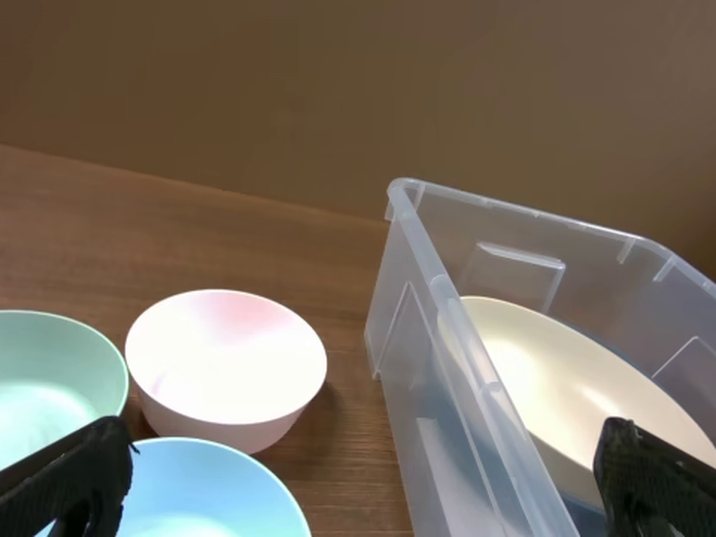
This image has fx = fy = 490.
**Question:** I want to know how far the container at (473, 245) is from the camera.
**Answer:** 419 millimeters.

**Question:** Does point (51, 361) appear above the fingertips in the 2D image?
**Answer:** Yes.

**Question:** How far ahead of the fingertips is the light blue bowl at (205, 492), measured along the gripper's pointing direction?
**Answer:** 95 millimeters.

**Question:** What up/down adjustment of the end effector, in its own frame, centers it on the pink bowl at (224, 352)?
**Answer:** Down 132 millimeters.

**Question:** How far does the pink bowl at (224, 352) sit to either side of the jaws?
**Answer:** Left 101 millimeters.

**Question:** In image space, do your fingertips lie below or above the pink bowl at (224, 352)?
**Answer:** Below.

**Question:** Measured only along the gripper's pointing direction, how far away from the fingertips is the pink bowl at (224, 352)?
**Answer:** 212 millimeters.

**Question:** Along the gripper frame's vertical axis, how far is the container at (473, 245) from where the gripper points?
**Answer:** Down 93 millimeters.

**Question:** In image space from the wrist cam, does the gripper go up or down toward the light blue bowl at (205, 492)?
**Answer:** Down.

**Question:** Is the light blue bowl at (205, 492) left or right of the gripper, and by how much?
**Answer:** Left 80 millimeters.

